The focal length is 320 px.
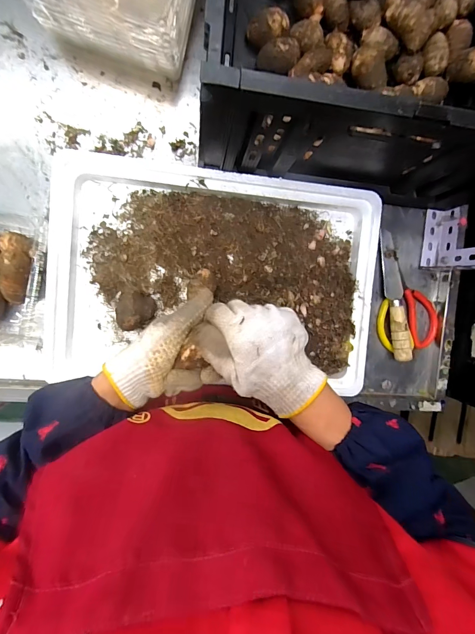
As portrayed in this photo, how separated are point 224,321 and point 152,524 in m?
0.163

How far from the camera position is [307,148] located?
378 mm

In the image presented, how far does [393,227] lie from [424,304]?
0.136m

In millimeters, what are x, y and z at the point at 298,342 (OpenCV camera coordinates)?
(58, 24, 308)

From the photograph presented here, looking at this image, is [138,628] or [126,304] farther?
[126,304]

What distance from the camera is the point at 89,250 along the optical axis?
43.8 centimetres

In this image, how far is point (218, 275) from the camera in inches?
18.19

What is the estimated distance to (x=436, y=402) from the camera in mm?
522

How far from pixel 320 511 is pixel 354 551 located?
0.091 ft

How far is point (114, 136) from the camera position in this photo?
45.3 centimetres

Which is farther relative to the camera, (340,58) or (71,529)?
(340,58)

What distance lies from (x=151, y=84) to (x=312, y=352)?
0.446 metres

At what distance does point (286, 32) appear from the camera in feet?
1.446

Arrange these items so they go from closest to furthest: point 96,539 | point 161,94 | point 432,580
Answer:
point 96,539 < point 432,580 < point 161,94

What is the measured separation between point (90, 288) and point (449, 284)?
1.788 ft

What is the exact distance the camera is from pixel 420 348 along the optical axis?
53.1 centimetres

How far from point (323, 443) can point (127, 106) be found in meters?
0.503

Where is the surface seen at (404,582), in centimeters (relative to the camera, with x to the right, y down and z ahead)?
(10.1, 16.1, 19.6)

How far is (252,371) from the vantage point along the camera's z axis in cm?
29.1

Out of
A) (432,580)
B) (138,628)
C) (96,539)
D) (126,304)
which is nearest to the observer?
(138,628)

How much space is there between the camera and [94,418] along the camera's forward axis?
297mm

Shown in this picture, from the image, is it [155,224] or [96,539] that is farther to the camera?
[155,224]

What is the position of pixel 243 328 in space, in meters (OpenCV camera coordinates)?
(0.006, 0.011, 0.287)
